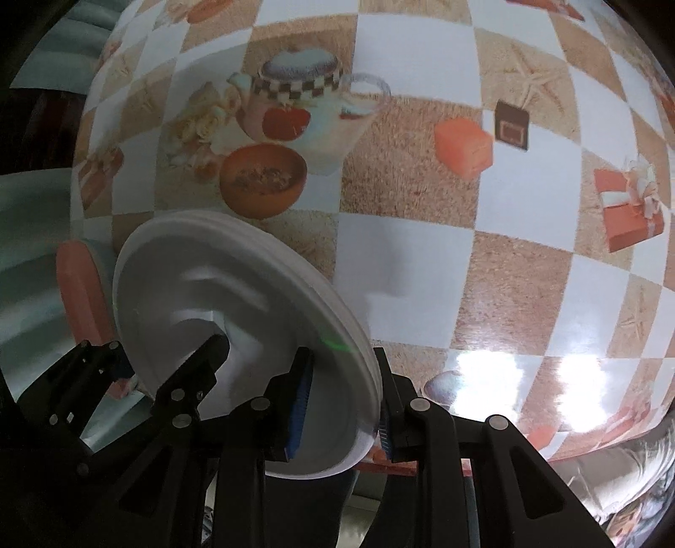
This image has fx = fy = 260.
<question>Straight-line distance, the white plates @ 220,286 to the point at 233,114 in centimetres?</question>
<answer>9.1cm.</answer>
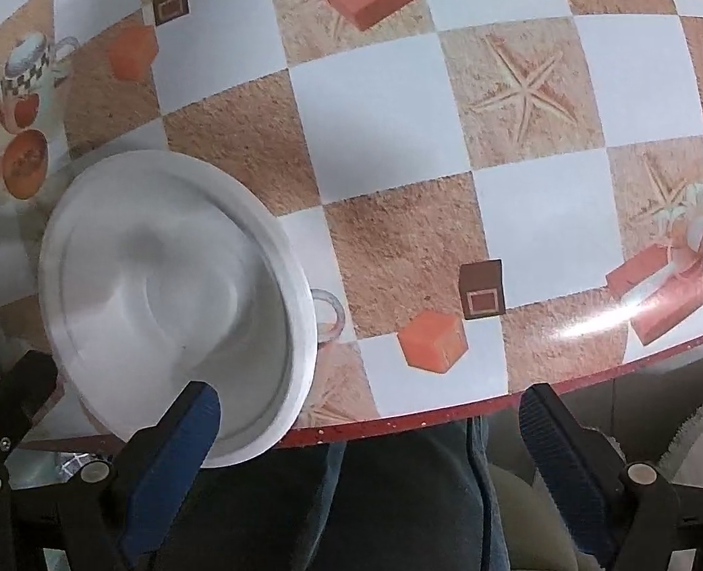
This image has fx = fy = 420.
<question>Straight-line distance, the point at 125,98 to the point at 610,258 in centimetres?</question>
<answer>25.6cm.</answer>
